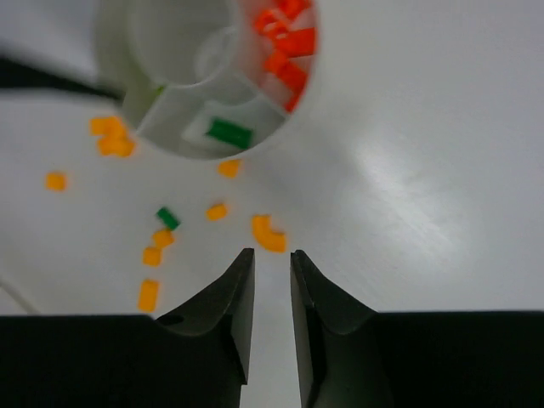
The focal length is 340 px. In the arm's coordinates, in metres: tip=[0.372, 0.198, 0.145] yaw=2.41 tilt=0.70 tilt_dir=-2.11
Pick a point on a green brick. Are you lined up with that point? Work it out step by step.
Green brick: at (165, 214)
Where the gripper would land if it went straight down: (300, 201)
Error right in the picture: about -0.132 m
Error up in the picture: about -0.015 m
Picture right, in the arm's axes = (cos(yaw), sin(yaw)) = (cos(2.41), sin(2.41)) = (-0.744, 0.668)
Picture up, in the arm's axes = (-sin(yaw), cos(yaw)) = (-0.668, -0.744)
Move = error right * picture right + error up * picture up = -0.132 * (-0.744, 0.668) + (-0.015) * (-0.668, -0.744) = (0.108, -0.077) m
Target = tip + move = (0.372, 0.198) + (0.108, -0.077) = (0.480, 0.121) m
Distance to move = sqrt(0.108^2 + (-0.077)^2) = 0.133 m
Lined up (within 0.02 m)? 0.133 >= 0.02, so no
